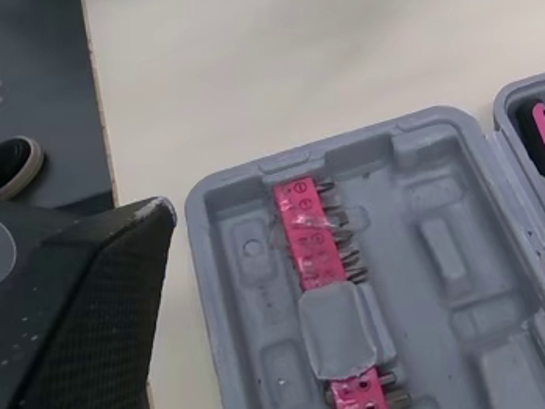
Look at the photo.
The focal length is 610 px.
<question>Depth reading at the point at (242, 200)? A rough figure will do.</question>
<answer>0.25 m</answer>
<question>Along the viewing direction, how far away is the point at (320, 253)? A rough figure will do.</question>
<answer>0.22 m</answer>
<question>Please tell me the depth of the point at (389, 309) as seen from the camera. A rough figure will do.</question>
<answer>0.22 m</answer>
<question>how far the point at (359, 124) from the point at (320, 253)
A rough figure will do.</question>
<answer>0.07 m</answer>
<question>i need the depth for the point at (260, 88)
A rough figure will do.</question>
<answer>0.29 m</answer>
